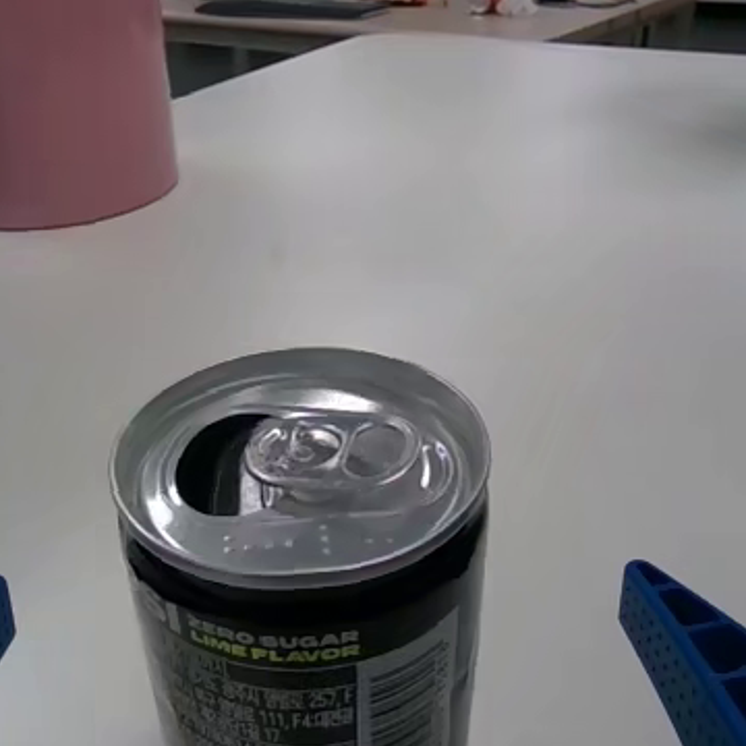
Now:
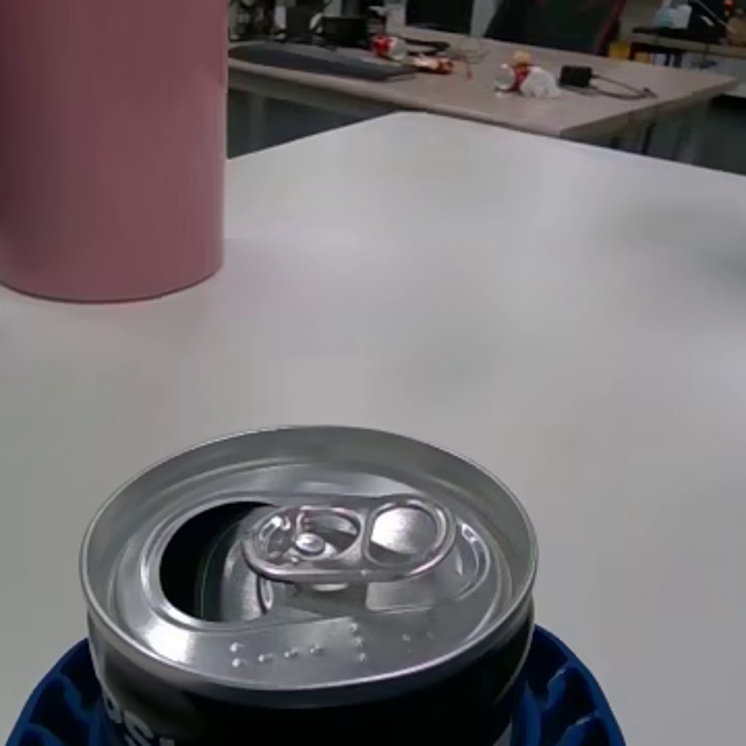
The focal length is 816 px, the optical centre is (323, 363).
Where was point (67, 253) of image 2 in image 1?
[16, 182]
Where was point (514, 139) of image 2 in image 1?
[481, 47]
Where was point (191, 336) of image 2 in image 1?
[146, 249]
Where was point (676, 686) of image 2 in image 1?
[618, 497]
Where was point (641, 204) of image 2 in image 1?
[608, 90]
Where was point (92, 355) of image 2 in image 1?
[47, 274]
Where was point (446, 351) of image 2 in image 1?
[401, 236]
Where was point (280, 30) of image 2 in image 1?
out of view
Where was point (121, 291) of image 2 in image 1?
[75, 215]
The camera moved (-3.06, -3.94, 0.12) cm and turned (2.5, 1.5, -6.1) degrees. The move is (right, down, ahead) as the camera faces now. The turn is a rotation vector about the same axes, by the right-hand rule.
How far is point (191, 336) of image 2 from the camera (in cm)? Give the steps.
In image 1: (146, 249)
Lens distortion: small
Without the rotation = (146, 249) rotated by (-2.5, -1.5, 6.1) degrees = (136, 265)
Shift in y = 265 - 336 = -71 px
Pixels from centre = 265 - 363 = -98 px
Depth = (focal length * move down - pixels from centre * move ahead) / shift = (816 * (-3.94) - (-98) * 0.12) / (-71) = (-3215.04 - (-11.76)) / (-71) = -3203.28 / (-71) = 45.1 cm
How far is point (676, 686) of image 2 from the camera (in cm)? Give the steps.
In image 1: (618, 497)
Lens distortion: small
Without the rotation = (618, 497) rotated by (-2.5, -1.5, 6.1) degrees = (579, 562)
Shift in y = 562 - 686 = -124 px
Pixels from centre = 562 - 363 = 199 px
Depth = (focal length * move down - pixels from centre * move ahead) / shift = (816 * (-3.94) - 199 * 0.12) / (-124) = (-3215.04 - 23.88) / (-124) = -3238.92 / (-124) = 26.1 cm
